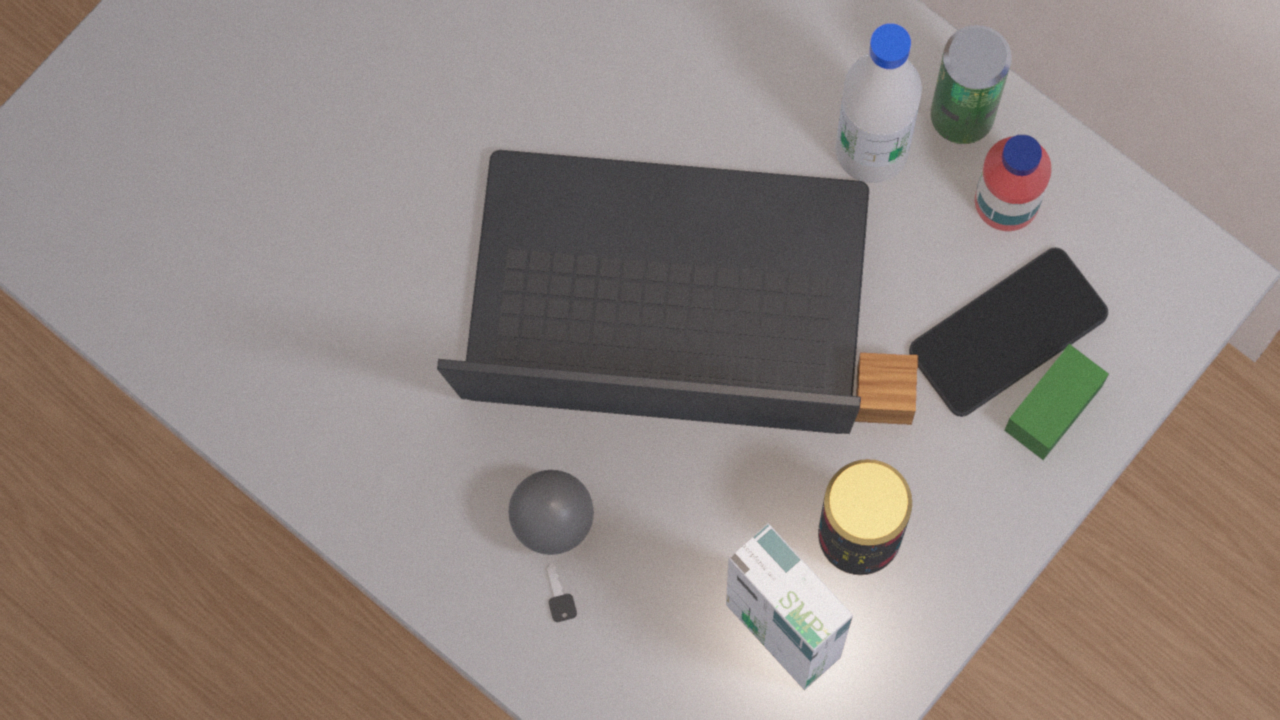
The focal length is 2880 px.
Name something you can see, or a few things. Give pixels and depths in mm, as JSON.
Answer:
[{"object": "can", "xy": [970, 84], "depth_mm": 2232}, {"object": "block", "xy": [1056, 402], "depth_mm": 2257}]

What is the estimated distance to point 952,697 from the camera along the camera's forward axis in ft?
9.78

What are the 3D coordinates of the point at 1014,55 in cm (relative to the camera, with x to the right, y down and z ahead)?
(37.0, -30.1, 285.2)

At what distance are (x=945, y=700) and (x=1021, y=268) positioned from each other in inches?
30.86

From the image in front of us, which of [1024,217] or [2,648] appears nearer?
[1024,217]

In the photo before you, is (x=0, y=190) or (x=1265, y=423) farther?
(x=1265, y=423)

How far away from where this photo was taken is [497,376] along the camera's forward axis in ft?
6.95

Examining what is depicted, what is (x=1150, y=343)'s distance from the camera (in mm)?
2310

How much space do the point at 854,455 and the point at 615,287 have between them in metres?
0.23

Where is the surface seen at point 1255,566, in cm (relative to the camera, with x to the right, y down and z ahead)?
(64.3, 21.6, 301.2)

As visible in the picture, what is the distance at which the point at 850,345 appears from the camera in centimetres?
230.2

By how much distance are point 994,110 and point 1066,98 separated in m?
0.56

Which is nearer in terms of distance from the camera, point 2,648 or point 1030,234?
point 1030,234

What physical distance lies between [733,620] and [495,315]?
1.019 feet

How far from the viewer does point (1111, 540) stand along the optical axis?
3022 millimetres

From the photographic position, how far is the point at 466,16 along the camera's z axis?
7.864 ft

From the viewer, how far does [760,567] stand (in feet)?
6.83

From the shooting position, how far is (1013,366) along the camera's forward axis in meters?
2.30
